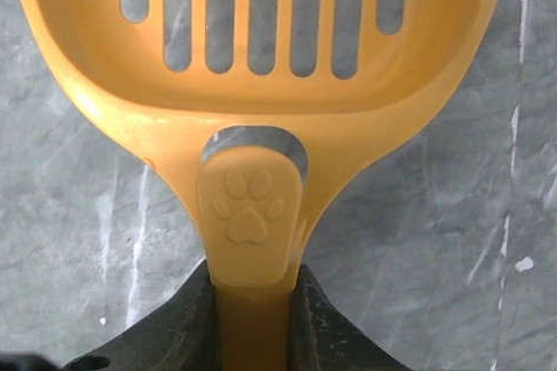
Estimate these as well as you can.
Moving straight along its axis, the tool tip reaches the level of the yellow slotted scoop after 0.8 cm.
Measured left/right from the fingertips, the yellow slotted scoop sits 2.2 cm left.
